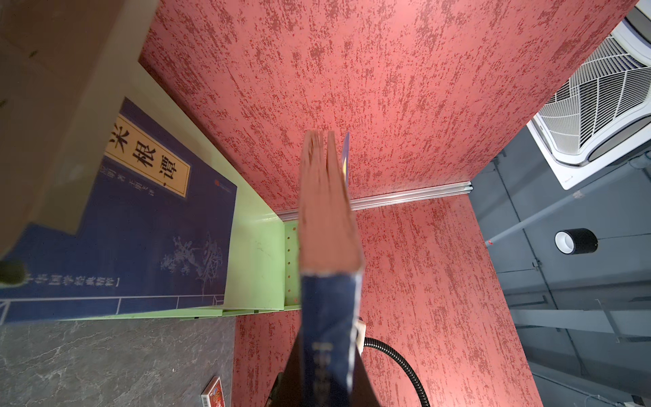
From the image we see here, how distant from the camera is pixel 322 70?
0.412 metres

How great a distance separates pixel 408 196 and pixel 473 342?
0.500 meters

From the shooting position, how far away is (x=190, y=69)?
1.301 ft

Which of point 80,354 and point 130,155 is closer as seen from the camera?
point 130,155

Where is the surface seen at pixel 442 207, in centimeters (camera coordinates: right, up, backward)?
(47.8, -1.9, -91.2)

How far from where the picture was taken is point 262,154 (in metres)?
0.619

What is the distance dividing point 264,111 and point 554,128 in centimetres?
219.3

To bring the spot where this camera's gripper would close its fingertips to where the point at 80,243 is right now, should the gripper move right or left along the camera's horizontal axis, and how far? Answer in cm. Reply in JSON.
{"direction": "left", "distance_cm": 13.2}

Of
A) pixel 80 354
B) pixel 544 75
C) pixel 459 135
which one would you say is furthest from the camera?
pixel 459 135

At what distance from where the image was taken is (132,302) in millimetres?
151

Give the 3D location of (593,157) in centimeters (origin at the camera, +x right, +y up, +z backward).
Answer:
(175.0, 27.3, -147.9)

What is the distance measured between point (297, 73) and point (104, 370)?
591 millimetres

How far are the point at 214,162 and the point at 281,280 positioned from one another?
0.306m

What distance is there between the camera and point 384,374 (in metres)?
0.745

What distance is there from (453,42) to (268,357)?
0.977 m

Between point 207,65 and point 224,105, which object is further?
point 224,105

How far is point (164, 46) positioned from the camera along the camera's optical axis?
0.362 meters

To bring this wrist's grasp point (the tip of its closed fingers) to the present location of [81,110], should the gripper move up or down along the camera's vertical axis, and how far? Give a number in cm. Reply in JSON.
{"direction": "up", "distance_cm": 8.2}

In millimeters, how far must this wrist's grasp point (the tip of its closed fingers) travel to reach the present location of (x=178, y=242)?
157

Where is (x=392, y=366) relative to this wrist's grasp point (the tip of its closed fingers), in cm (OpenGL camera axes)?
(22.8, -45.1, -65.5)

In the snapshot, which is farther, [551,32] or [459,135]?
[459,135]

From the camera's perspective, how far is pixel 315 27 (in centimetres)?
35.0

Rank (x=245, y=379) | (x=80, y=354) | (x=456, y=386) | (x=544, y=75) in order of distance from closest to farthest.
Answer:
1. (x=80, y=354)
2. (x=544, y=75)
3. (x=456, y=386)
4. (x=245, y=379)

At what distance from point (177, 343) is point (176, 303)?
49.6 centimetres

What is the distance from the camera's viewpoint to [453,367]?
72.2 centimetres

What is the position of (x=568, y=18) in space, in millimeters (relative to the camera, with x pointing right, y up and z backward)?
(384, 268, -358)

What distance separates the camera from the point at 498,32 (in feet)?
1.214
